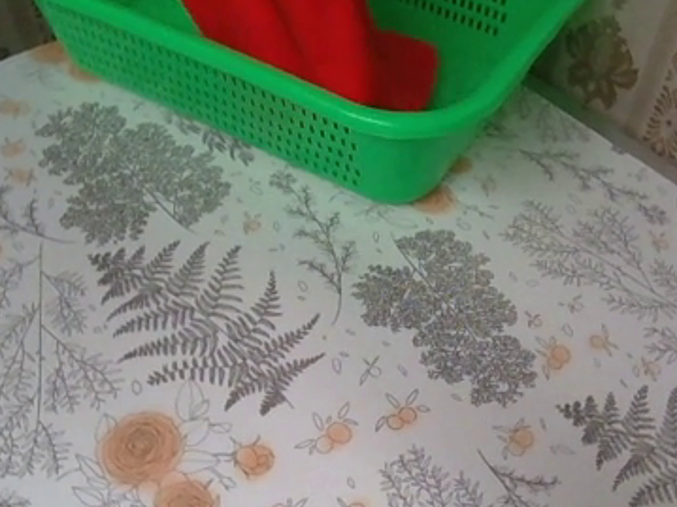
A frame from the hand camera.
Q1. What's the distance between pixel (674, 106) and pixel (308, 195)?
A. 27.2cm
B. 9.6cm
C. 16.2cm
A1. A

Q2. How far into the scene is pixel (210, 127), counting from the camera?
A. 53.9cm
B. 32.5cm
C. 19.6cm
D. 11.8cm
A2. A

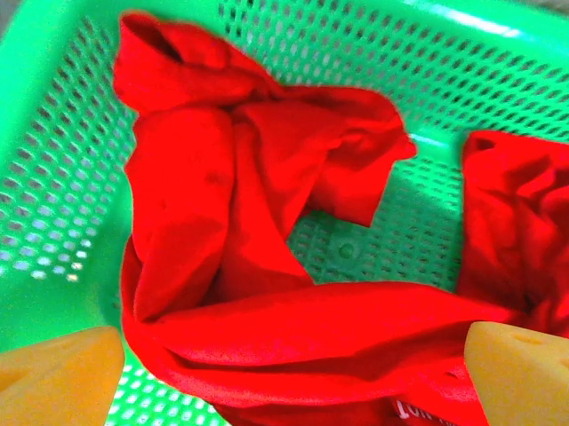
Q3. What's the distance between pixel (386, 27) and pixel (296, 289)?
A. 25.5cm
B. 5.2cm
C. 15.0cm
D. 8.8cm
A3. C

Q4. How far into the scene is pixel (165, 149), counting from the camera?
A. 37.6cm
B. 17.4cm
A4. B

